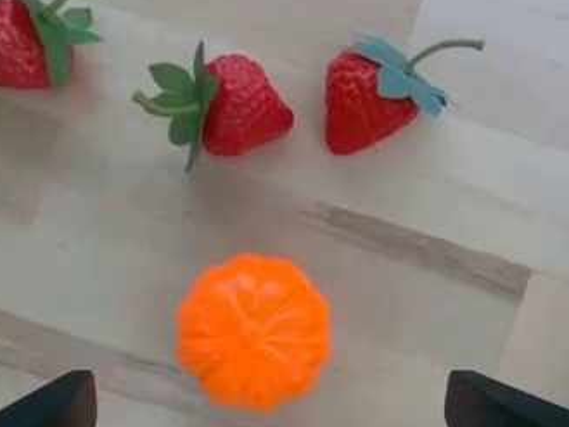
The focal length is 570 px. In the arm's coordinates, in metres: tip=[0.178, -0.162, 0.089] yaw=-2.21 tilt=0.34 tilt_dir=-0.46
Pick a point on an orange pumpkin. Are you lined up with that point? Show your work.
Orange pumpkin: pixel (255, 310)
Going straight down, the gripper lands at: (282, 354)
Gap right in the image ≈ -0.009 m
Gap up in the image ≈ 0.013 m
Image right, in the arm's axes = (cos(yaw), sin(yaw)) = (cos(-2.21), sin(-2.21)) = (-0.597, -0.803)
Image up, in the arm's axes = (-sin(yaw), cos(yaw)) = (0.803, -0.597)
Move = gap right * image right + gap up * image up = -0.009 * (-0.597, -0.803) + 0.013 * (0.803, -0.597) = (0.016, -0.001) m
Target = tip + move = (0.178, -0.162) + (0.016, -0.001) = (0.194, -0.163) m
Distance to move = sqrt(0.016^2 + (-0.001)^2) = 0.016 m
Lined up (within 0.02 m)? 0.016 < 0.02, so yes
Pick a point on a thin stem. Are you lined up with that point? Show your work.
Thin stem: pixel (447, 44)
Going straight down, the gripper lands at: (282, 354)
Gap right in the image ≈ 0.060 m
Gap up in the image ≈ 0.109 m
Image right, in the arm's axes = (cos(yaw), sin(yaw)) = (cos(-2.21), sin(-2.21)) = (-0.597, -0.803)
Image up, in the arm's axes = (-sin(yaw), cos(yaw)) = (0.803, -0.597)
Move = gap right * image right + gap up * image up = 0.060 * (-0.597, -0.803) + 0.109 * (0.803, -0.597) = (0.052, -0.113) m
Target = tip + move = (0.178, -0.162) + (0.052, -0.113) = (0.230, -0.275) m
Distance to move = sqrt(0.052^2 + (-0.113)^2) = 0.124 m
Lined up (within 0.02 m)? 0.124 >= 0.02, so no
